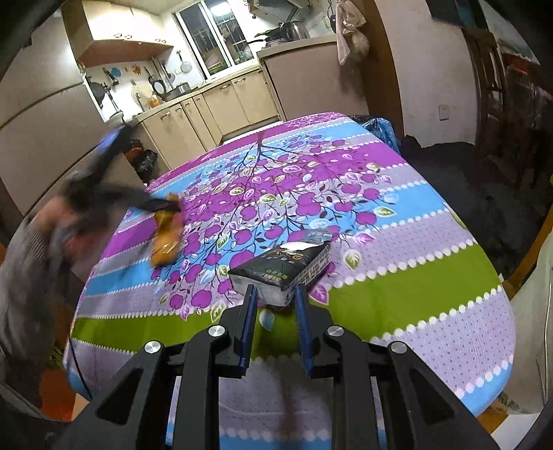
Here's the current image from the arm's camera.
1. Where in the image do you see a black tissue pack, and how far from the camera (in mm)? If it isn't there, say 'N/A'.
x=282, y=264, 135 mm
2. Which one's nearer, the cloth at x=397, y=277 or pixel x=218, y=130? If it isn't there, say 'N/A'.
The cloth at x=397, y=277
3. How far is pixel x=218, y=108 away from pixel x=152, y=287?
2724 mm
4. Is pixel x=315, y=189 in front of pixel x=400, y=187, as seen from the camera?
No
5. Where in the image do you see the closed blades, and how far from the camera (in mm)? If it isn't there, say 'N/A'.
N/A
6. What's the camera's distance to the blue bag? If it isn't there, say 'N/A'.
738 mm
